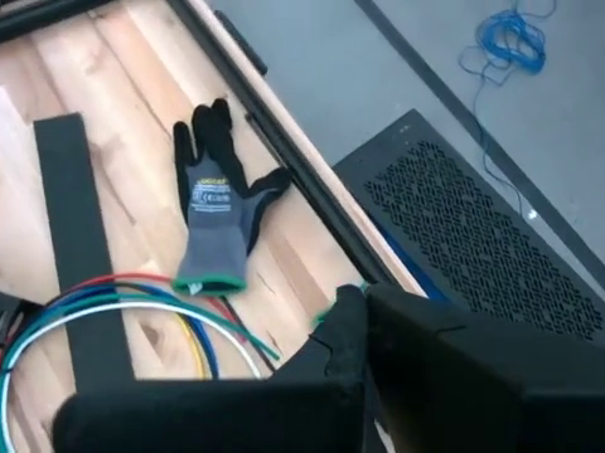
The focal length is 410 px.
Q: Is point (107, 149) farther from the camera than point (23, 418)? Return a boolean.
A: true
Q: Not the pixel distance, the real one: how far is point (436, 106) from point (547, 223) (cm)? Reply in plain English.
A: The 3D distance between point (436, 106) and point (547, 223) comes to 60.3 centimeters.
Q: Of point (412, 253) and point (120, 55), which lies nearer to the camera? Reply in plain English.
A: Of point (120, 55) and point (412, 253), the one nearer the lens is point (120, 55).
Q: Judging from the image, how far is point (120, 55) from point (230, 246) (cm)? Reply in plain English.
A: The direct distance between point (120, 55) and point (230, 246) works out to 30.3 centimeters.
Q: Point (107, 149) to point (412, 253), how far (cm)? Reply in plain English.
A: Measured in 3D, the distance from point (107, 149) to point (412, 253) is 52.6 centimeters.
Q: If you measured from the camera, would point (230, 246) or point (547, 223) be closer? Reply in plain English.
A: Depth-wise, of point (230, 246) and point (547, 223), the nearer is point (230, 246).
